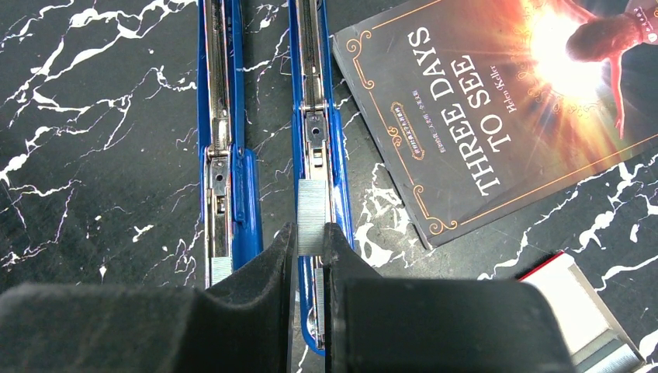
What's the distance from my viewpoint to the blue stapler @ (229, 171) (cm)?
The depth is 19.0 cm.
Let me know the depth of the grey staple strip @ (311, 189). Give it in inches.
Maybe 6.0 in.
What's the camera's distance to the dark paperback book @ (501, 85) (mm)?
About 210 mm from the camera.
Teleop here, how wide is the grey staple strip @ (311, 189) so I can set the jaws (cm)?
Approximately 1.2 cm.
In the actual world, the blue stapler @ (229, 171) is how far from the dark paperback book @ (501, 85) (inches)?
I get 6.9 in.
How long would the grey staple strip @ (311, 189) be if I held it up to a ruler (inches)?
It comes to about 1.3 in.
